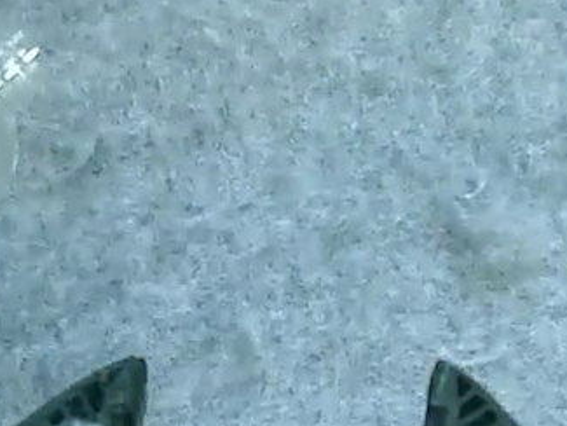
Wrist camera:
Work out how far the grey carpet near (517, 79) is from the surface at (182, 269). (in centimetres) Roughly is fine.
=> 11 centimetres
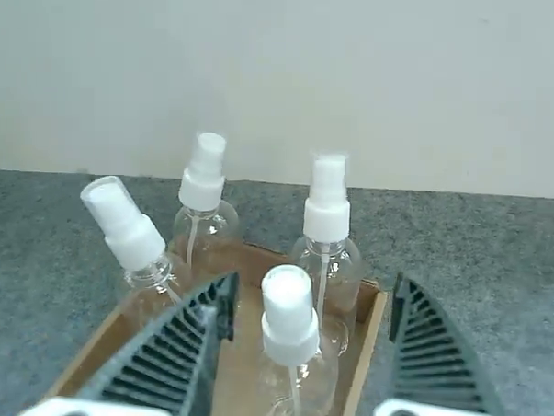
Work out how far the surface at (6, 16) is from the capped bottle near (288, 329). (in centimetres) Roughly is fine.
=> 34 centimetres
